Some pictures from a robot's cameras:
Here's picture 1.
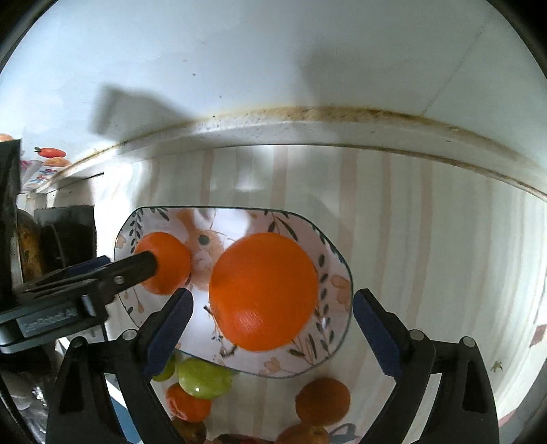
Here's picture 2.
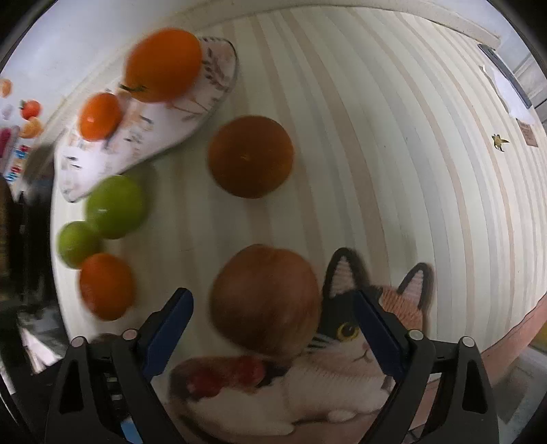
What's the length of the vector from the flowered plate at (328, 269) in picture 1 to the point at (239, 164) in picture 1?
0.13 m
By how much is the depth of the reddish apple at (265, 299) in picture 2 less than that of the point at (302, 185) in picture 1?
0.09 m
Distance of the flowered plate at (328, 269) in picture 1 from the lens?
0.17 m
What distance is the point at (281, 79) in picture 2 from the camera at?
0.16 m
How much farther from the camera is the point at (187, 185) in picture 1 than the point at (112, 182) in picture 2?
0.08 m
